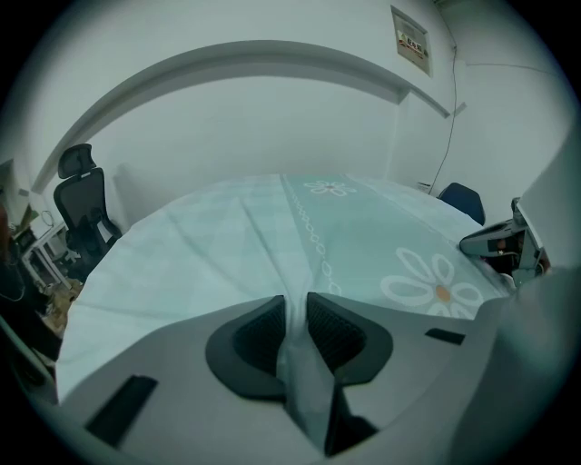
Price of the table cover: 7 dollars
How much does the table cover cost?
7 dollars
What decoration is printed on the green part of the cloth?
It has large white flowers, at least one with an orange center.
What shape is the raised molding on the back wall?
It looks like a wide arch, though the lens may exaggerate the curve.
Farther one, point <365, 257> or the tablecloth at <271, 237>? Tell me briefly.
That would be the tablecloth at <271, 237>.
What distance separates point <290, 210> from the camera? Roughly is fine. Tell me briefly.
About 25 centimetres.
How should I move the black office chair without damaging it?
Hold its frame and roll it gently.
